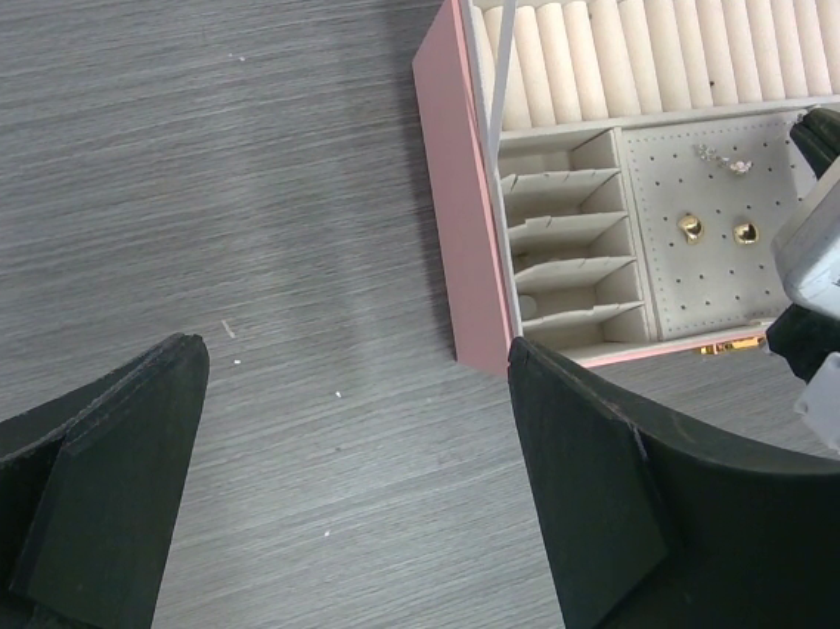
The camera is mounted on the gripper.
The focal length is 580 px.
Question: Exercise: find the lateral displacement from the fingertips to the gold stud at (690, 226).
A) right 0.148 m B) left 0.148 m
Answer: A) right 0.148 m

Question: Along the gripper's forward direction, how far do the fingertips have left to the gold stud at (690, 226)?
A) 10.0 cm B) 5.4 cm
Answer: A) 10.0 cm

